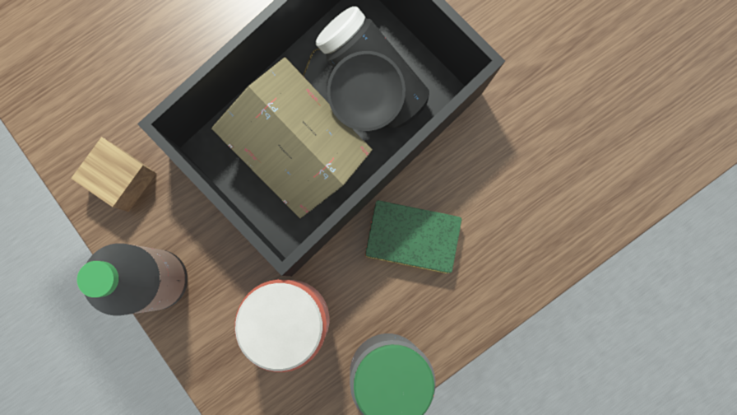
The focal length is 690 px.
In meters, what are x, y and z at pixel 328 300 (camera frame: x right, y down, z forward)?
(-0.044, 0.102, 0.768)

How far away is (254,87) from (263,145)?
0.060 metres

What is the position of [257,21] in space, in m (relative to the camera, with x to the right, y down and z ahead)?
(-0.108, -0.180, 0.675)

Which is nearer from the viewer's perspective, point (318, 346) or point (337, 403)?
point (318, 346)

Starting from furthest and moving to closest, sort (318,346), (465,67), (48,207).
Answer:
(48,207)
(465,67)
(318,346)

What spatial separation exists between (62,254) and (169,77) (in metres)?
1.061

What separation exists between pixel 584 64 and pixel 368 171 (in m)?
0.281

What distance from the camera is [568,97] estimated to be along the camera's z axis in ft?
2.625

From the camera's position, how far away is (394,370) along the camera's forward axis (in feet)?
2.130

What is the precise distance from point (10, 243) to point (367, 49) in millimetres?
1329

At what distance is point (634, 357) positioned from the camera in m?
1.693

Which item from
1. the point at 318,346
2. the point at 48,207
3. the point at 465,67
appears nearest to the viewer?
the point at 318,346

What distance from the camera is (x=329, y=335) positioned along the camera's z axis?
76.4cm

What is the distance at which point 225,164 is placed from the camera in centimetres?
77.7

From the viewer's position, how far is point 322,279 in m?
0.770

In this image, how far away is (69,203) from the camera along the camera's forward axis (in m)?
0.771

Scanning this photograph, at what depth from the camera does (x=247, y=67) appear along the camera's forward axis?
0.741 m

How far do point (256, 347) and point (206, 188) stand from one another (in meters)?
0.156

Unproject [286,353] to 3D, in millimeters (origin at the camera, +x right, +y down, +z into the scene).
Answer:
(-75, 133, 633)

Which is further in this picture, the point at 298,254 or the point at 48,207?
the point at 48,207

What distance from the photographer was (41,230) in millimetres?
1683

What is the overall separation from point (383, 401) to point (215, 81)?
1.166 feet
